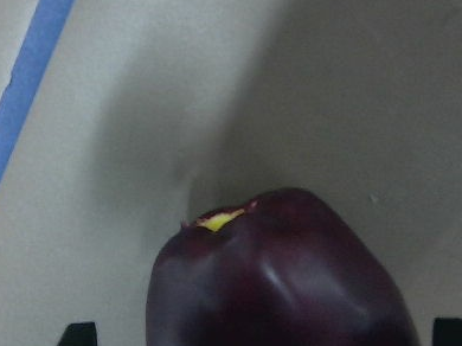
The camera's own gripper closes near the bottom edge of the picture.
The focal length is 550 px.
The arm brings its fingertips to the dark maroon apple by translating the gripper 0.004 m to the right, 0.006 m up and 0.005 m back.
